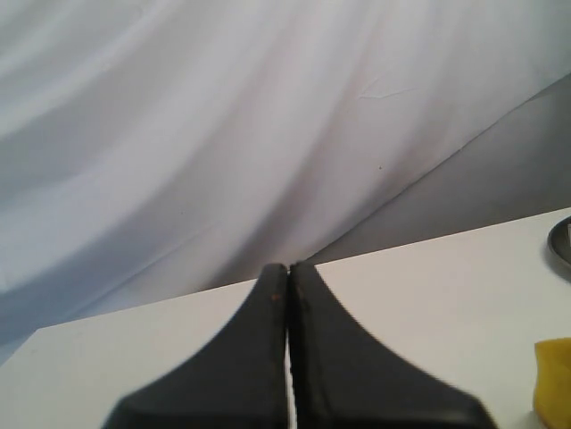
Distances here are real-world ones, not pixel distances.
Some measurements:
1. What distance separates the spot at pixel (567, 37) from the spot at pixel (253, 42)? Roughly is fine. Tell me briefly.
Around 0.45 m, point to point.
2. What distance separates the spot at pixel (23, 410) from the spot at pixel (121, 76)? Roughly is fine. Tell me briefly.
Around 0.42 m, point to point.
3. What distance separates the spot at pixel (525, 323) from the spot at pixel (49, 28)? Roughly is fine. Tell me briefly.
Around 0.65 m, point to point.
4. From where this photo was taken, how far away is the spot at pixel (121, 76)? Roughly is fine. Tell me briefly.
The depth is 0.62 m.
5. What depth would a depth sensor at the camera report for the spot at pixel (240, 205)? Roughly is fine. Tell me briefly.
Maybe 0.71 m.
6. What distance is the spot at pixel (23, 410) from the camera at? Roughly is fine. Tell me briefly.
0.43 m, roughly.
